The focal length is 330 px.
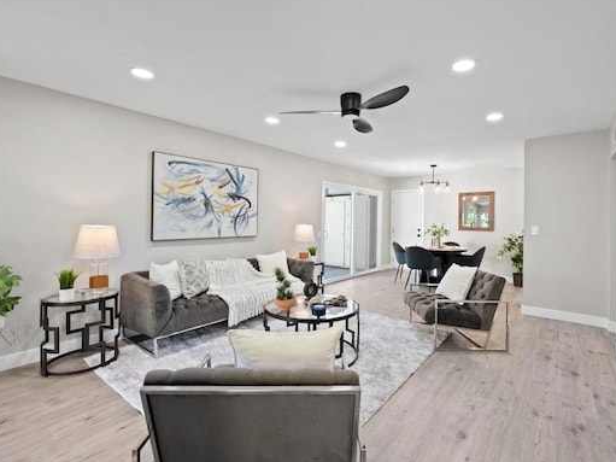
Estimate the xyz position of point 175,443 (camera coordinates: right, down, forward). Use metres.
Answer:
(-0.47, 0.75, 1.22)

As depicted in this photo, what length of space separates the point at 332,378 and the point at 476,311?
2637mm

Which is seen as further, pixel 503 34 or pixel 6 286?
pixel 6 286

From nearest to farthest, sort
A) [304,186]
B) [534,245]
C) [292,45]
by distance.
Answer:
[292,45] → [534,245] → [304,186]

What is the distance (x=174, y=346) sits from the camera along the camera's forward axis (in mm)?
3432

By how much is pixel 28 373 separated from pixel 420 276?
580cm

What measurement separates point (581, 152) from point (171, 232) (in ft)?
17.2

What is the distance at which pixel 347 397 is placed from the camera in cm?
113

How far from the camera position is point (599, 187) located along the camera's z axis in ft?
13.0

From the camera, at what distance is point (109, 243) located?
3.15 m

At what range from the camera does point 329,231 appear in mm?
8644

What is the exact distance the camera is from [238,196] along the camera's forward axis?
4732mm

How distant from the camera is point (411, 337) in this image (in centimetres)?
364

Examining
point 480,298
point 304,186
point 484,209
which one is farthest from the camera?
point 484,209

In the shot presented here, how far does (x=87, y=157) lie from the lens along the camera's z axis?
132 inches

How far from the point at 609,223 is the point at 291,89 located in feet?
13.4

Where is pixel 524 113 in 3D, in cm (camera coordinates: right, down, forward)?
(235, -127, 343)

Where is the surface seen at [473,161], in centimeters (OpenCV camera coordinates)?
(315, -134, 612)

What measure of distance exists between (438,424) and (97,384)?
2.59 meters

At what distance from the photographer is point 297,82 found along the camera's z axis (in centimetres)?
280

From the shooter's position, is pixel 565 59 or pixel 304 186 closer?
pixel 565 59

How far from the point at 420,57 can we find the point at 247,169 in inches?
121
